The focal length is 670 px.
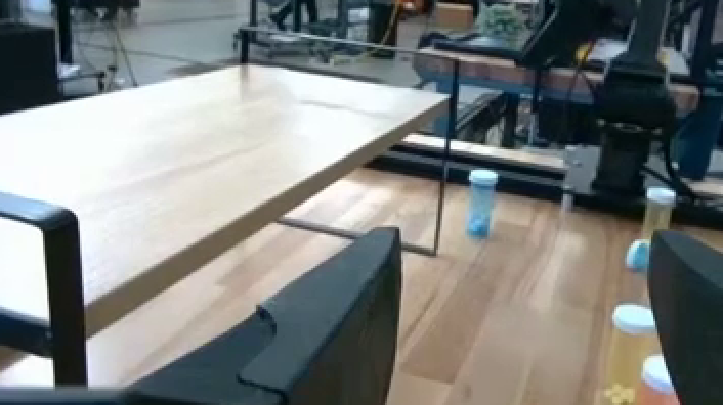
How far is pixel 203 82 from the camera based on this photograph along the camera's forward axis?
0.53 m

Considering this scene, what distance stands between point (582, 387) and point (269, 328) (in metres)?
0.40

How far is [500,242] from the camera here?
634 millimetres

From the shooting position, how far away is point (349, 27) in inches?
161.93

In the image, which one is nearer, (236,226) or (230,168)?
(236,226)

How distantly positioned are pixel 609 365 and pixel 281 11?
4039mm

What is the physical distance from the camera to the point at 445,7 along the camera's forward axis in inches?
158.05

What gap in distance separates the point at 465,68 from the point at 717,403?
1.72 meters

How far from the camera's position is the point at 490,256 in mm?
604

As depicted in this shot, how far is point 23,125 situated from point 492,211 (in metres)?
0.45

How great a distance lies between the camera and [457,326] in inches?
19.25

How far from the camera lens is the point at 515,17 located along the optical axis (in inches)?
76.32

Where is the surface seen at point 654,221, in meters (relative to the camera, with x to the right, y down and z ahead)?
(0.283, 0.020, 0.610)

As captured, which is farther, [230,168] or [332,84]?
[332,84]

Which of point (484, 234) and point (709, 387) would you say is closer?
point (709, 387)

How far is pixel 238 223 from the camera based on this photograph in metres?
0.29

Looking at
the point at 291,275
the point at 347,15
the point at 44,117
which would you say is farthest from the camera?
the point at 347,15

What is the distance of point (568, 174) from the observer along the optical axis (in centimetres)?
76.4

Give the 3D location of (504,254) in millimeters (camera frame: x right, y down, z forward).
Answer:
(132, 48, 605)

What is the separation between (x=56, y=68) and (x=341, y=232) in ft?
10.59

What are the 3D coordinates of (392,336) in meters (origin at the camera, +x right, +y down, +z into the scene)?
(0.005, 0.019, 0.098)

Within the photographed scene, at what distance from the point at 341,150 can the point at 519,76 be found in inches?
53.91

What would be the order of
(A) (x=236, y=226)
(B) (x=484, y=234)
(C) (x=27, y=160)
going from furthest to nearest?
(B) (x=484, y=234) → (C) (x=27, y=160) → (A) (x=236, y=226)
